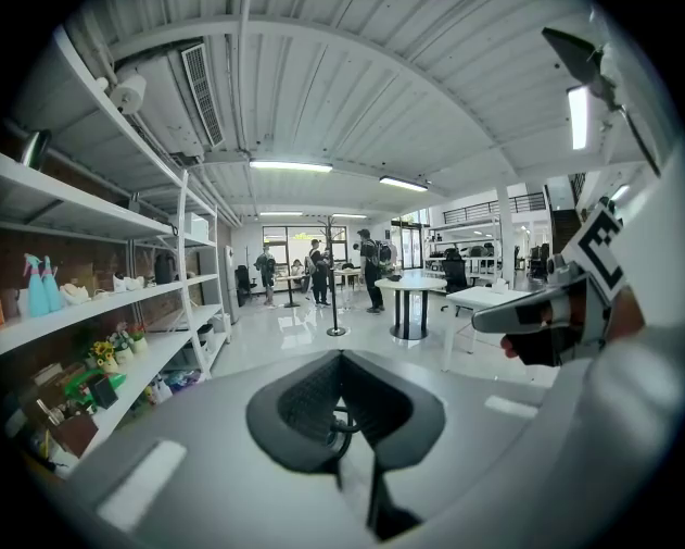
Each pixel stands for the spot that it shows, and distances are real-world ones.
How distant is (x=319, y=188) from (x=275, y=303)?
10.570 feet

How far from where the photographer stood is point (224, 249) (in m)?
2.615

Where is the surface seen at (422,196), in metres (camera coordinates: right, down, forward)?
(2.326, -2.270, 4.241)

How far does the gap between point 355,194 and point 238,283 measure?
15.034ft

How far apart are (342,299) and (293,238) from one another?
2.850 metres

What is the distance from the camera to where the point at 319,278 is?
392.2cm

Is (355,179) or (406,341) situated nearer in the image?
(406,341)

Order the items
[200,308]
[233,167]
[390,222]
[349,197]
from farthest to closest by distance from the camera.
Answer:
[390,222] > [349,197] > [233,167] > [200,308]

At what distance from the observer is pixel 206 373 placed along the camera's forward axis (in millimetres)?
1105

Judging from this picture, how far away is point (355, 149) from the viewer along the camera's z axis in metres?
2.296

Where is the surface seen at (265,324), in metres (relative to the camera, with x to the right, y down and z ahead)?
(-1.417, 0.920, 2.794)

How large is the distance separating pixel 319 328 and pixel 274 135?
2972 millimetres

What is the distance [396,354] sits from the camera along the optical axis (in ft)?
5.527

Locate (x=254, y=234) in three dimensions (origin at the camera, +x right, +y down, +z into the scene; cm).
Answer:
(-301.3, -138.5, 517.3)

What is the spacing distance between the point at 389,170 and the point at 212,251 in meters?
3.757

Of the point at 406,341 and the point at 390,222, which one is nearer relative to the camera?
the point at 406,341

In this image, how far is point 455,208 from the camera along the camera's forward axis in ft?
18.065

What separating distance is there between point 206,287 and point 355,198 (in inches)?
167.95

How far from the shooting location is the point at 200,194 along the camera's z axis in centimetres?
214.6

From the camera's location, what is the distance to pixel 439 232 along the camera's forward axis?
4.293 meters

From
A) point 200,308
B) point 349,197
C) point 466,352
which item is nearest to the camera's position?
point 466,352

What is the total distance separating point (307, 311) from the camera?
3.542 metres
